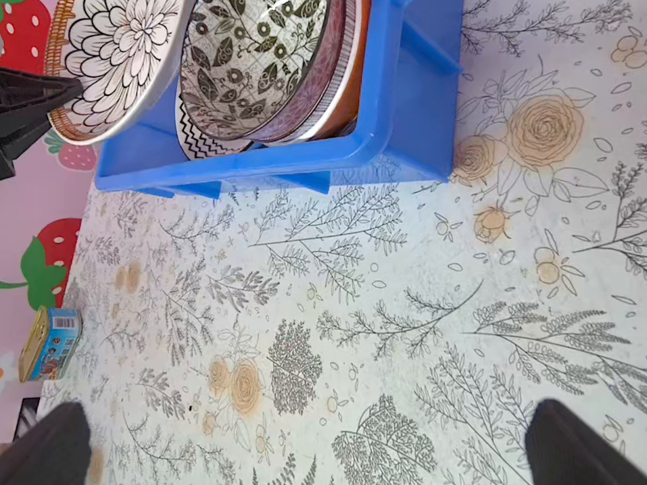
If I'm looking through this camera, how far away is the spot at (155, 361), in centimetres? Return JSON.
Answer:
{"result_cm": 50.3}
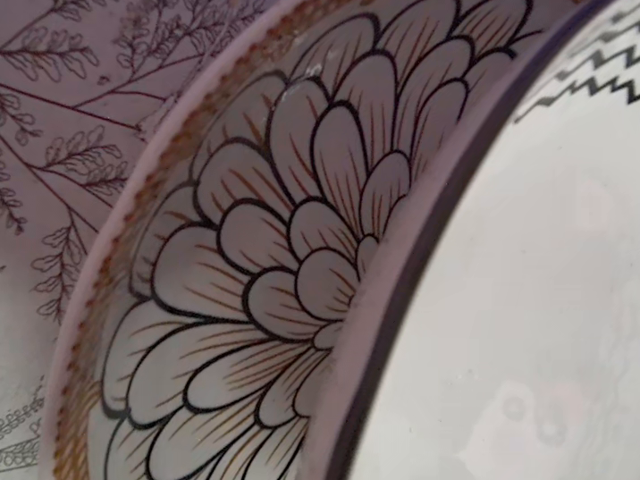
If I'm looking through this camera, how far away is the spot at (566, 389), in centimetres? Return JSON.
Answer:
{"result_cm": 19.2}
